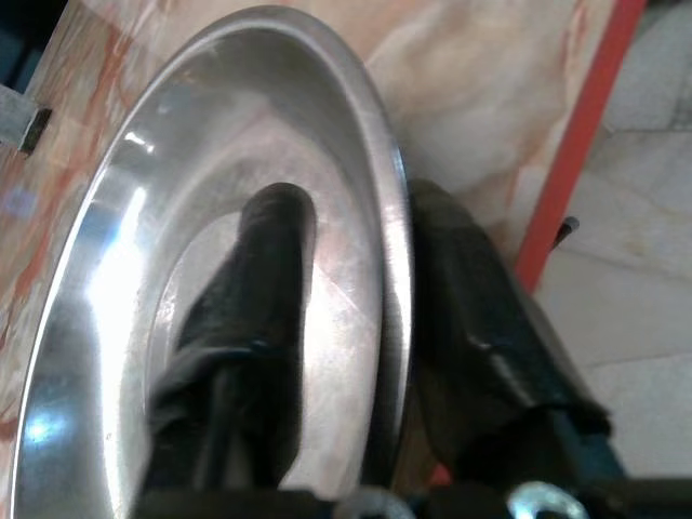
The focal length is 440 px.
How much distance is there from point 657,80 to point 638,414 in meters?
0.633

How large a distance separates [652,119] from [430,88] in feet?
3.049

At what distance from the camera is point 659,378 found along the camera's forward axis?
27.02 inches

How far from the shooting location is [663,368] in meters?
0.689

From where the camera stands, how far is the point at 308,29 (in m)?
0.109

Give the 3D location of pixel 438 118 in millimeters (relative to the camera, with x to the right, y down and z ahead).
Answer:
(26, -38, 123)

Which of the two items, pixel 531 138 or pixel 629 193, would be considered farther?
pixel 629 193

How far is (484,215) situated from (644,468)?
76.8 cm

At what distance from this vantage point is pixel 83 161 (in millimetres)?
327

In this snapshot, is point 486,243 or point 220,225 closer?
point 486,243

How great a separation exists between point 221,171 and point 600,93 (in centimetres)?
13.4

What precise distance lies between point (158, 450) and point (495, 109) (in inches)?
4.18

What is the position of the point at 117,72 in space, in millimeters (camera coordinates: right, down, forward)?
(-182, -143, 340)

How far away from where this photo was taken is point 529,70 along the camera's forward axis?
10.9 centimetres

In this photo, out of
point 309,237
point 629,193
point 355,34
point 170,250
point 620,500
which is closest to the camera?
point 620,500

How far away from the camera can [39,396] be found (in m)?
0.182

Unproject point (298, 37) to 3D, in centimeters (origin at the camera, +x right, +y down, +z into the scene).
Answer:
(-1.2, -5.5, 11.0)

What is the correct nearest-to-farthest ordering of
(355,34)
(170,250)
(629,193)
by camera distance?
(355,34) < (170,250) < (629,193)

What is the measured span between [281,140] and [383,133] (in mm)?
80

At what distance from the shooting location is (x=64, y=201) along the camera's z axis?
332 mm

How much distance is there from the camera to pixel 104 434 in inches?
7.02

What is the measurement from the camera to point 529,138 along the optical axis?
0.343ft

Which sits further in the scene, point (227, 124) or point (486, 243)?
point (227, 124)
